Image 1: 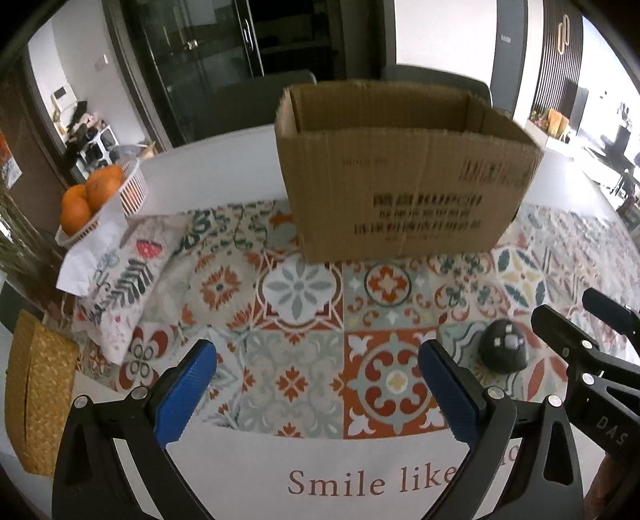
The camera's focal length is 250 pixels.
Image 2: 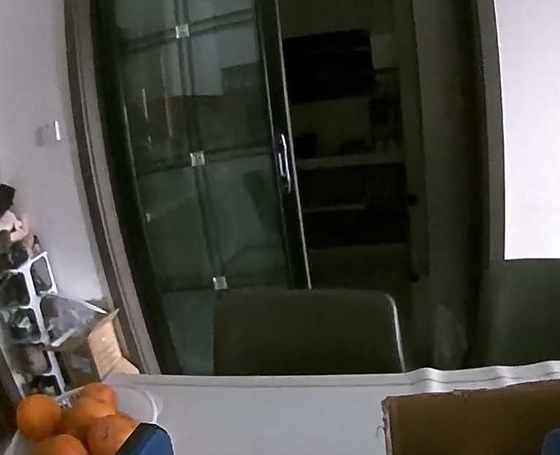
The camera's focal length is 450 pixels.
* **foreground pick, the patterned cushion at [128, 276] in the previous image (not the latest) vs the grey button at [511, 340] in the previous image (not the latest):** the grey button
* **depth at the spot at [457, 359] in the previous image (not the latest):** 0.191 m
